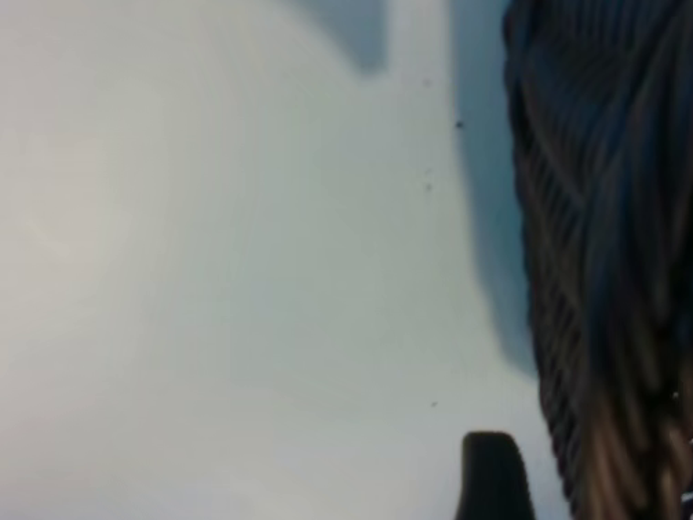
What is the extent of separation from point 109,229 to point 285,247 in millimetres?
48

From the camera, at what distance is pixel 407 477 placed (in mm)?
267

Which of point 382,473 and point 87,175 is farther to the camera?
point 382,473

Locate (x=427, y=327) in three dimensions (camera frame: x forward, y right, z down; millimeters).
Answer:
(232, 27, 22)

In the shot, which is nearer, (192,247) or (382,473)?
(192,247)

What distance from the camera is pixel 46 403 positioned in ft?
0.729

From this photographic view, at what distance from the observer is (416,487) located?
10.64 inches

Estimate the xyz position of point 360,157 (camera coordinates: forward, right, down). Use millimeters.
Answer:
(198, 4, -28)

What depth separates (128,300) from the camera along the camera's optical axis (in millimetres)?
209

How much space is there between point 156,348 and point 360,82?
3.96 inches

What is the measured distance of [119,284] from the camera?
0.675ft

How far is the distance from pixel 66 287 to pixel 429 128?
0.364 ft

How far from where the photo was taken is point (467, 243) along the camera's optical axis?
0.218 m

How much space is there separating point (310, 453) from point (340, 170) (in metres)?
0.107

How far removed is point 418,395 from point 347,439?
0.097ft

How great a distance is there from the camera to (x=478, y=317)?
23.4 centimetres

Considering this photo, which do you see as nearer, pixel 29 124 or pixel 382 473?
pixel 29 124

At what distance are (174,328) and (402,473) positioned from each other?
105 millimetres

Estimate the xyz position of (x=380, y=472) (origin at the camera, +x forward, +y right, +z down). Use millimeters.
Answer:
(263, 13, 78)

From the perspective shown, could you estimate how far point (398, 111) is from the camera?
0.633 ft

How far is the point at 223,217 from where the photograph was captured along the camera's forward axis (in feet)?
0.657
